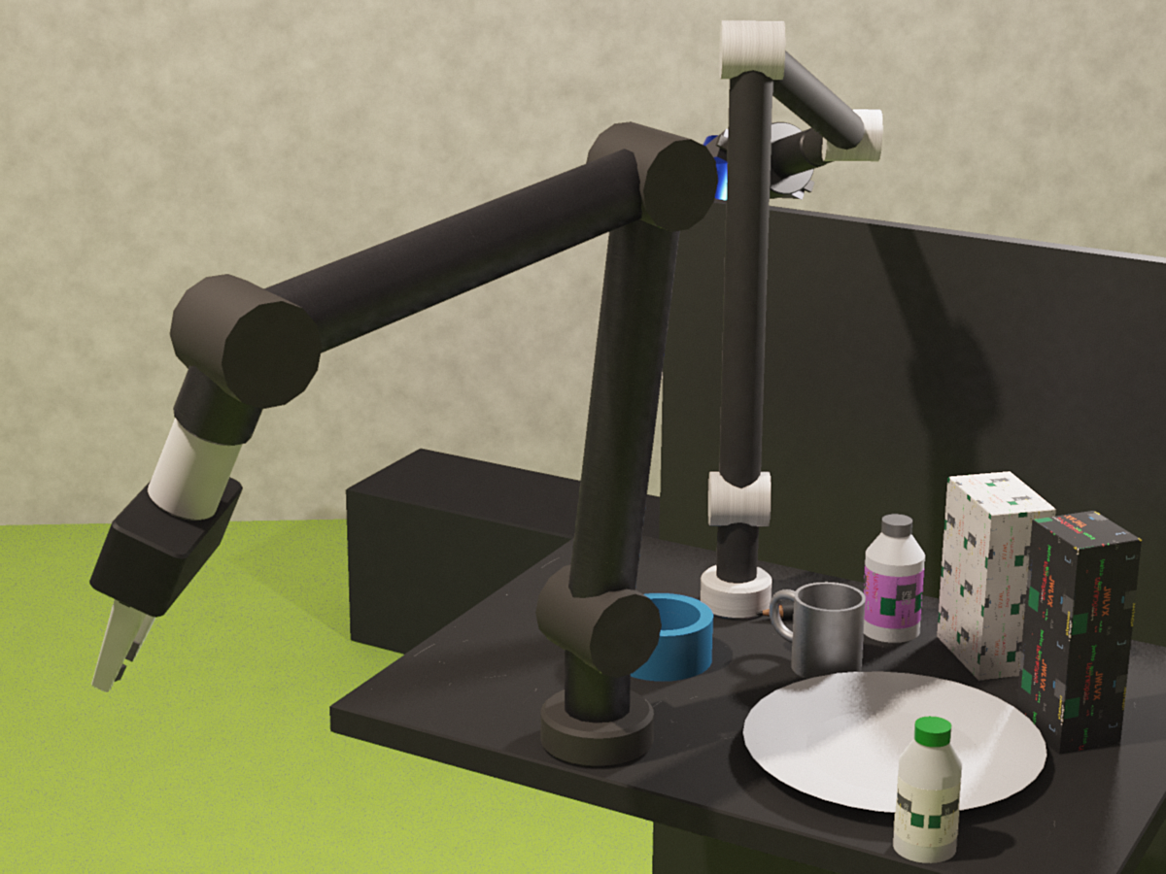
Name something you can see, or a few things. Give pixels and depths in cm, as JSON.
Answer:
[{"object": "box", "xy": [1078, 629], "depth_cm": 190.5}]

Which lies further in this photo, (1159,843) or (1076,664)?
(1159,843)

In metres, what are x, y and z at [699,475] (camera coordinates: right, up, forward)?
(0.139, -0.046, 2.592)

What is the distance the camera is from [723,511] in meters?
2.177

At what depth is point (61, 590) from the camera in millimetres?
4394

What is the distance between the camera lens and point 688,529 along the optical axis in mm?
2622

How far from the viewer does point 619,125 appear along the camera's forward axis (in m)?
1.818

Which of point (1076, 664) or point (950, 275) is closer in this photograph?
point (1076, 664)

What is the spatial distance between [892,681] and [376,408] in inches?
108.61

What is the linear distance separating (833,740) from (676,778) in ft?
0.519

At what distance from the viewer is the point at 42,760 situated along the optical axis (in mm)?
3719

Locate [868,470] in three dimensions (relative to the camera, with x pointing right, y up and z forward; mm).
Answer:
(327, -38, 2480)

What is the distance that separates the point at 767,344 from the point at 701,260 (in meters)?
0.124

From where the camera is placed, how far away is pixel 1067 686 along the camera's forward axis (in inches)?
75.63

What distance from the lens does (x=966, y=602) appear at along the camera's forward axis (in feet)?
6.881

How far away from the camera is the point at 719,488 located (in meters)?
2.177

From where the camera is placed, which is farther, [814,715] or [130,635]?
[814,715]

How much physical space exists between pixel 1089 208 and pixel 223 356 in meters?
3.461
